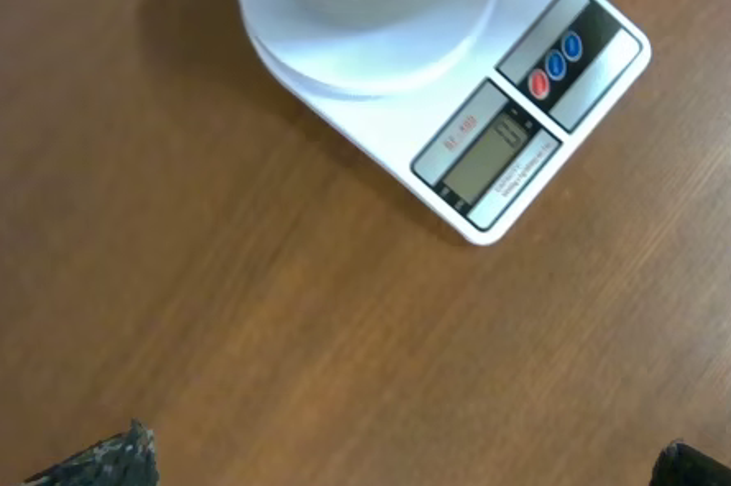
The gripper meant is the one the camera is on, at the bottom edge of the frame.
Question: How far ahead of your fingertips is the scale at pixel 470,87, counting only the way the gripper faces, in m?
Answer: approx. 0.238 metres

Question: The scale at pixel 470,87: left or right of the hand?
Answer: right

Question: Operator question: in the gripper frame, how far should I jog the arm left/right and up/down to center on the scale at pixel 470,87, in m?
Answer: 0.033 metres to the right / 0.038 metres up

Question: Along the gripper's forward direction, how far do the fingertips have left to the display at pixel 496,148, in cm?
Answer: approx. 22.3 centimetres

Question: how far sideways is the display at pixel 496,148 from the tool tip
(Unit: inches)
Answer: 1.8 inches to the right

